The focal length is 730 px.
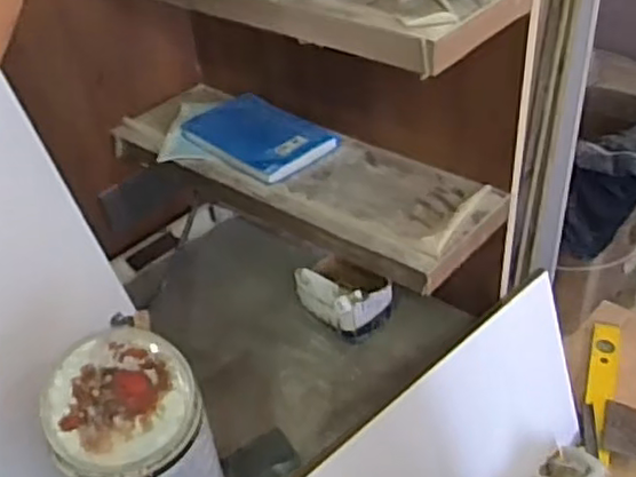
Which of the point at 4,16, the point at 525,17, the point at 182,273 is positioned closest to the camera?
the point at 4,16

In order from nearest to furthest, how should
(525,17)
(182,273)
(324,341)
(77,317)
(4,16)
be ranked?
(4,16)
(525,17)
(77,317)
(324,341)
(182,273)

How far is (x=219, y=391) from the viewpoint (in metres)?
1.106

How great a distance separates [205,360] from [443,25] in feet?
2.181

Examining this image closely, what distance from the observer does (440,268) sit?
35.20 inches

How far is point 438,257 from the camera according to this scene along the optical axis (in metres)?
0.890

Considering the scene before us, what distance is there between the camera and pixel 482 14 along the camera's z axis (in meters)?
0.747

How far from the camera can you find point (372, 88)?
3.581 ft

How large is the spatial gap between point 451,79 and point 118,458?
620mm

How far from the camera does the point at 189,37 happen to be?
1232 mm

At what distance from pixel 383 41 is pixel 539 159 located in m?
0.717

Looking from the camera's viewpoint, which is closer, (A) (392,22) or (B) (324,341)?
(A) (392,22)

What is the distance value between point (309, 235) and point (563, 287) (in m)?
1.294

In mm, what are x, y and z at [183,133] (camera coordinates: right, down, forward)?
(-208, -163, 1162)

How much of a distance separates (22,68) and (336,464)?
0.763m

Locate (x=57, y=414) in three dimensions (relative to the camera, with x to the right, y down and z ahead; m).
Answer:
(-0.273, 0.186, 0.780)

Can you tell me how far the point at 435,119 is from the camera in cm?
103.2

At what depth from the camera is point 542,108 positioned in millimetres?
1299

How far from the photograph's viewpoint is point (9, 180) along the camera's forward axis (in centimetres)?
87.3

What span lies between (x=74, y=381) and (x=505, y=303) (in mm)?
632

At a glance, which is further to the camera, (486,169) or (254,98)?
(254,98)

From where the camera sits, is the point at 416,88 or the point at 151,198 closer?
the point at 416,88

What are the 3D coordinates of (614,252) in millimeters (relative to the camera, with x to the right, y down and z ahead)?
(796, 37, 1934)
